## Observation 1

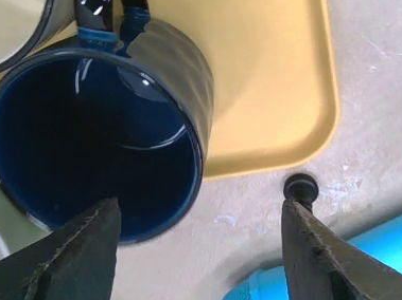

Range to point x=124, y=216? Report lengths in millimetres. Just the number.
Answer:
212
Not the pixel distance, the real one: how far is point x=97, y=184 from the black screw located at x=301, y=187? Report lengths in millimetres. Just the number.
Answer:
118
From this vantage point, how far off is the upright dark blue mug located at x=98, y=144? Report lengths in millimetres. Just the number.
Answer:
253
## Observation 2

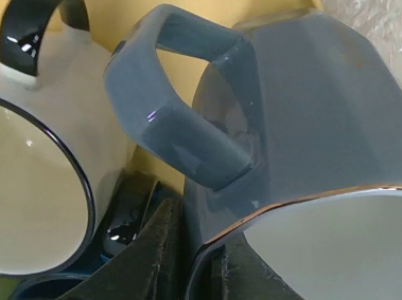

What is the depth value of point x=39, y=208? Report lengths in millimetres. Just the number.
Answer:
234
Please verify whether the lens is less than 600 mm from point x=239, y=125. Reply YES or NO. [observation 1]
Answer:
YES
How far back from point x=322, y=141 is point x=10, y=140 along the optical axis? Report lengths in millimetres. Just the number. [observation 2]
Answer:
140
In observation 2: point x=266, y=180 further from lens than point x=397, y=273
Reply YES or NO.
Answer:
NO
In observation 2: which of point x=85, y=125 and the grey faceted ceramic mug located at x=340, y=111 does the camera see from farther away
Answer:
point x=85, y=125
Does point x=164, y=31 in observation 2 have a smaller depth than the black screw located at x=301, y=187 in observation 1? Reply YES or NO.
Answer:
YES
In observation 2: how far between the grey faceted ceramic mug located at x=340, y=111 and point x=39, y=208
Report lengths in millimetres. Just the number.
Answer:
174
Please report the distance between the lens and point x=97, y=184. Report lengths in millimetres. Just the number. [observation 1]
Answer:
227
